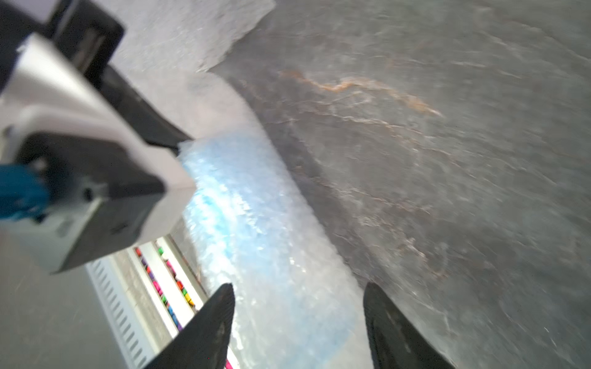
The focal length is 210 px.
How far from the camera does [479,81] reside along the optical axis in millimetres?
191

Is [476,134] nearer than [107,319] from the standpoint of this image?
Yes

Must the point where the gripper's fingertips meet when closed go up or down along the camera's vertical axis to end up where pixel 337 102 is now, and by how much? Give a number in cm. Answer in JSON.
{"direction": "up", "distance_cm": 12.9}

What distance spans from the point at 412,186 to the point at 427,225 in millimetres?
35

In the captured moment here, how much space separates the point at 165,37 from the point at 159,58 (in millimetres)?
33

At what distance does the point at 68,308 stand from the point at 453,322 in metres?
0.479

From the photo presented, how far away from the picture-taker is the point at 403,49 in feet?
0.706

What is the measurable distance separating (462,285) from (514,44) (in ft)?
0.678

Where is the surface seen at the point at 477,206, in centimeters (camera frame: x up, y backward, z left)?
(-2.2, -17.8, -15.5)

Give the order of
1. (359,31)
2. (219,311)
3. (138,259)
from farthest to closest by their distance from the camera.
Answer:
(138,259)
(359,31)
(219,311)

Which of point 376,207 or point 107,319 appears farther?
point 107,319

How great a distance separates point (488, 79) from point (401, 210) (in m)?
0.136

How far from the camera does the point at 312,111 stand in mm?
234

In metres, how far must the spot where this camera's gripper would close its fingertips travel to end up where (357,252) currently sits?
0.120

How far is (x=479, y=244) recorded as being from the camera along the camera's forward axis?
174mm

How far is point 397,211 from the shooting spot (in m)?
0.195

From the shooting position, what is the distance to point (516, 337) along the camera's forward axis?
15.9 centimetres

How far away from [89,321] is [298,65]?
42.4cm

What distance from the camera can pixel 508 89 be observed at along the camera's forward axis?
0.183 meters

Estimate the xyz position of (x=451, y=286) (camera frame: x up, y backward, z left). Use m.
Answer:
(-0.085, -0.176, -0.130)

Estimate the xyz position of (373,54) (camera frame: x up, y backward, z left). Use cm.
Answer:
(12.6, -22.4, -8.2)

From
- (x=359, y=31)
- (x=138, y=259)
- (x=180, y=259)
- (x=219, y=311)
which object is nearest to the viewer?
(x=219, y=311)

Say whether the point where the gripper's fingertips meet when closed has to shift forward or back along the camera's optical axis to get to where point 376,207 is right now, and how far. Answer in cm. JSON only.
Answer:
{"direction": "forward", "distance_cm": 10.6}

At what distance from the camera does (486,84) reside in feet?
0.620

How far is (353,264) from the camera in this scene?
7.86 inches

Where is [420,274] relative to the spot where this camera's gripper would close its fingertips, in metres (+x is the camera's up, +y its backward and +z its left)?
(-0.028, -0.088, -0.108)
